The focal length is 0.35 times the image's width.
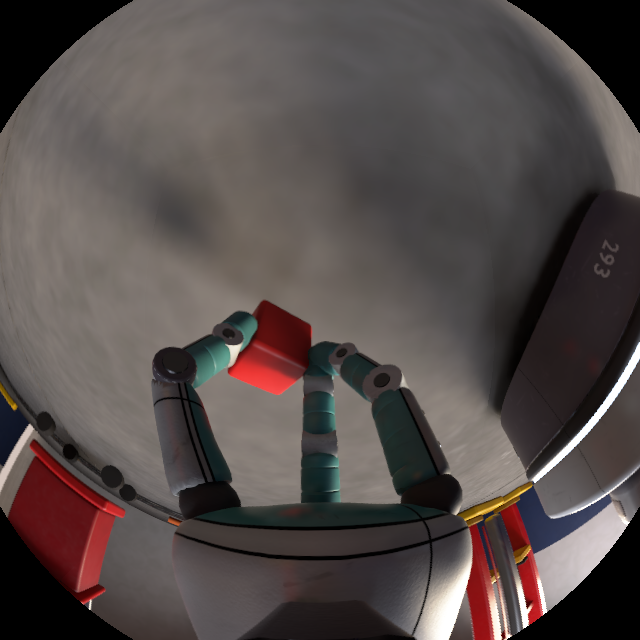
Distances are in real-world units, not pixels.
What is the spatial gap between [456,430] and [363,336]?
11.62 inches

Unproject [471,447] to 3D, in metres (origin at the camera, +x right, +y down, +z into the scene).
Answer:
(0.347, 0.292, 0.370)

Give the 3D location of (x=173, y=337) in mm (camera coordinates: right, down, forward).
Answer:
(-161, 19, 208)

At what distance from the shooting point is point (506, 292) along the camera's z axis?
0.19m

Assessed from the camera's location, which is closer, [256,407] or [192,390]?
[192,390]

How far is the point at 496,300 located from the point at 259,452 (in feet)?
1.34

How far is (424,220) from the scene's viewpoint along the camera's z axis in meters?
0.16

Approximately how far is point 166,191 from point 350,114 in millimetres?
162

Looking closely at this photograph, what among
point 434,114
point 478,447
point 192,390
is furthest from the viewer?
point 478,447

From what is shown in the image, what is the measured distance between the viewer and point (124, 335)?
20.7 centimetres

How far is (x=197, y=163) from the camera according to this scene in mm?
129

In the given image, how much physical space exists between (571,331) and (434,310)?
0.16 meters

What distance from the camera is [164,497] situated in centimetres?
70.4

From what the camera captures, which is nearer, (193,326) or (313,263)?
(313,263)

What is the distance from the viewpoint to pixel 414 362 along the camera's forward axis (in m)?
0.23

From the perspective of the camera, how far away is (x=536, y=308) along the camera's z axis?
0.651ft

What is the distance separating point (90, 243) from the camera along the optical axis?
147 millimetres

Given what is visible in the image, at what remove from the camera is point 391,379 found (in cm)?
7.0

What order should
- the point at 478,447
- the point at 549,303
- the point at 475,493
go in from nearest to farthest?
the point at 549,303 → the point at 478,447 → the point at 475,493

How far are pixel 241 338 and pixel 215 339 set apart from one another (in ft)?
0.04

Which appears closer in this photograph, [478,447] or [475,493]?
[478,447]

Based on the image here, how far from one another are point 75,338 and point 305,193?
1.388 ft

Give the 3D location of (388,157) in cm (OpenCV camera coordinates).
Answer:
(5.2, -12.4, 13.3)
